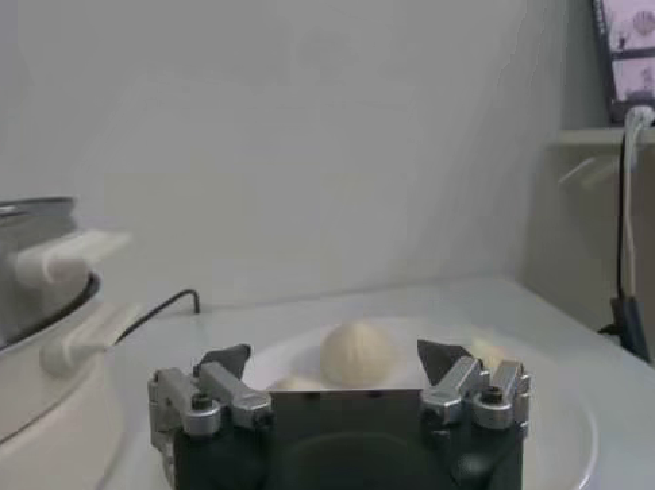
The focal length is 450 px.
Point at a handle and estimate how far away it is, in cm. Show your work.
Pixel: (93, 336)
Edge pixels: (45, 368), (136, 305)
Apparent span = sqrt((136 - 45)**2 + (368 - 305)**2) = 111 px
True span ~ 7.9 cm
Depth = focal length * true span / apparent span = 450 * 7.9 / 111 = 32.0 cm
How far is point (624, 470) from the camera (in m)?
0.31
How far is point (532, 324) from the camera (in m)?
0.55
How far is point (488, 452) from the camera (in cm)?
13.5
